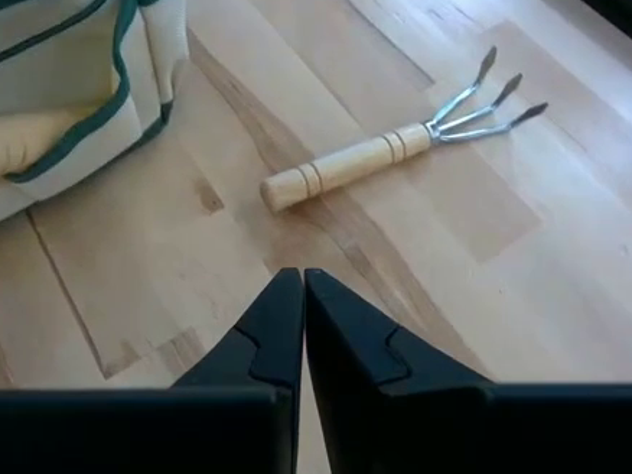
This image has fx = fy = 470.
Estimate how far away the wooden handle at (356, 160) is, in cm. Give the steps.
Real size ≈ 9.2 cm
Opposite edges: (262, 198), (428, 133)
Size in the image = sqrt((428 - 262)^2 + (198 - 133)^2) = 178 px
Depth = focal length * real size / size in the image = 470 * 9.2 / 178 = 24.3 cm
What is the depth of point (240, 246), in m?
0.23
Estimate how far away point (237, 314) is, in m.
0.21
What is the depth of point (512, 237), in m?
0.23
